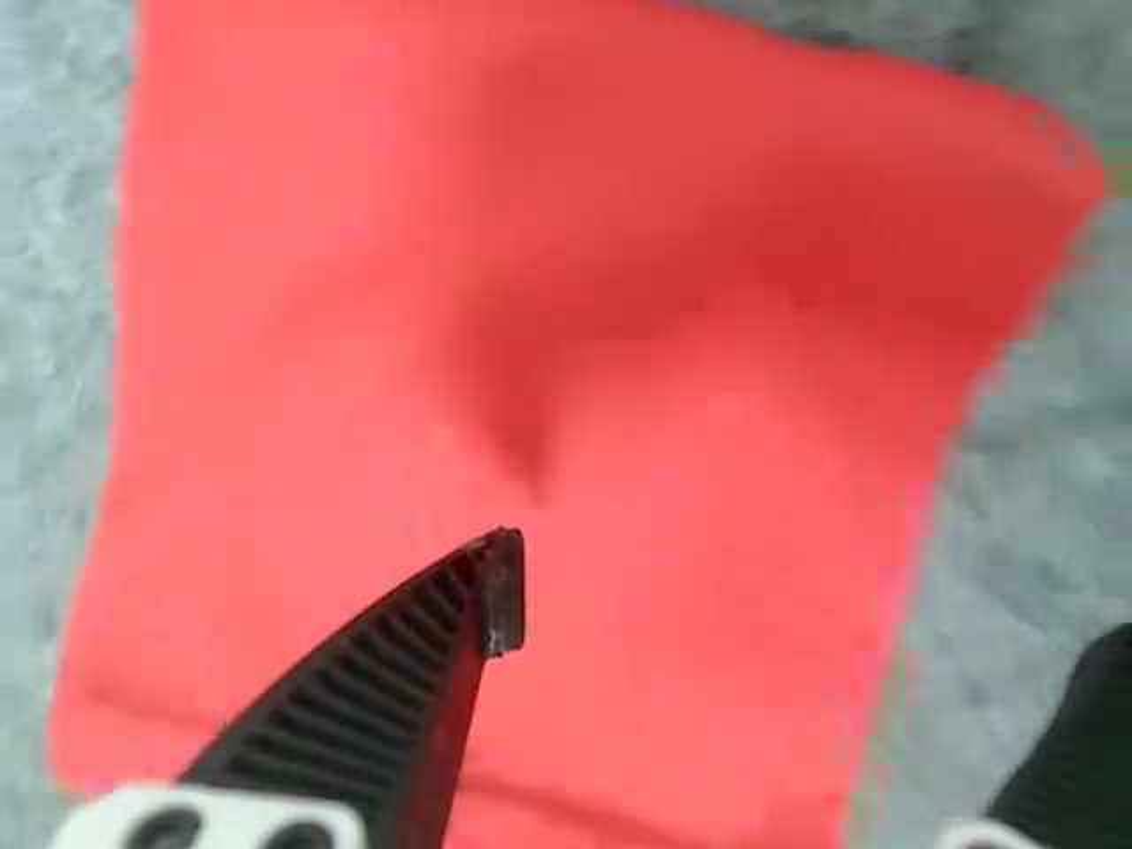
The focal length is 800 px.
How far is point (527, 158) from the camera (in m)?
0.145
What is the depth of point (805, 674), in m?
0.171
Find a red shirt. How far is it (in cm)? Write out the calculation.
Location: (584, 319)
Edges: (117, 371), (939, 471)
Apparent size = √((939 - 117)² + (471 - 371)²) = 828 px
True size ≈ 16.8 cm
Distance from the camera = focal length · true size / apparent size = 800 · 16.8 / 828 = 16.2 cm
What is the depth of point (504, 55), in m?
0.140
